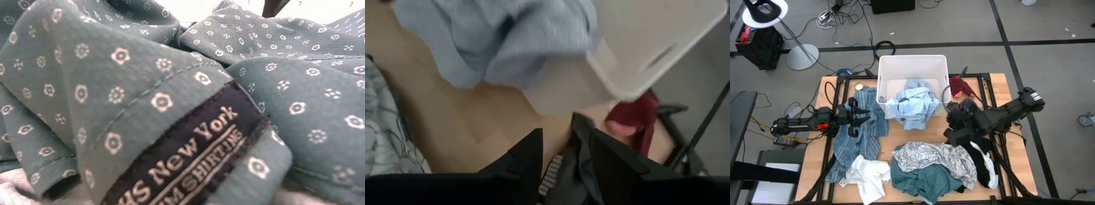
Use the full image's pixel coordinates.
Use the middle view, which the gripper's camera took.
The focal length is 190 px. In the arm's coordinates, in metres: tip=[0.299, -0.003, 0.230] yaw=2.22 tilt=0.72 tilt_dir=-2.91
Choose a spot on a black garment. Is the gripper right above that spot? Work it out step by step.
Black garment: pixel (575, 149)
Where the gripper would land: (510, 149)
Offset right in the image ≈ 0.128 m
Offset up in the image ≈ 0.003 m
Image right, in the arm's axes = (cos(yaw), sin(yaw)) = (cos(2.22), sin(2.22)) = (-0.605, 0.797)
Image up, in the arm's axes = (-sin(yaw), cos(yaw)) = (-0.797, -0.605)
Move = offset right * image right + offset up * image up = 0.128 * (-0.605, 0.797) + 0.003 * (-0.797, -0.605) = (-0.080, 0.100) m
Target = tip + move = (0.299, -0.003) + (-0.080, 0.100) = (0.219, 0.097) m
Length of the move = sqrt((-0.080)^2 + 0.100^2) = 0.128 m
Lined up (within 0.02 m)? 0.128 >= 0.02, so no
